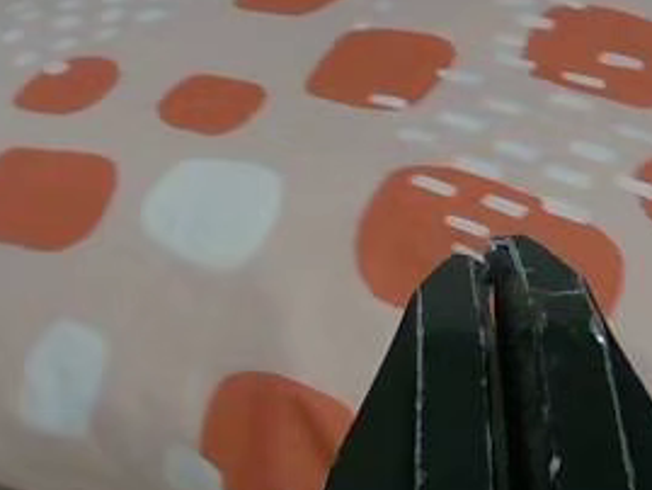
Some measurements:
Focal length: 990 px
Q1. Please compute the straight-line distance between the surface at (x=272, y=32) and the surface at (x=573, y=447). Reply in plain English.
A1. I'd say 38.8 cm.

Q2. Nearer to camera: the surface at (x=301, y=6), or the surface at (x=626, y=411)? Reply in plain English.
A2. The surface at (x=626, y=411), it seems.

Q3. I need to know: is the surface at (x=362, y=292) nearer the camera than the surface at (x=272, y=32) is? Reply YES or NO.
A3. YES

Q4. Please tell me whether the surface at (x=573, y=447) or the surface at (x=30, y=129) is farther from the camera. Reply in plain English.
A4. I think the surface at (x=30, y=129).

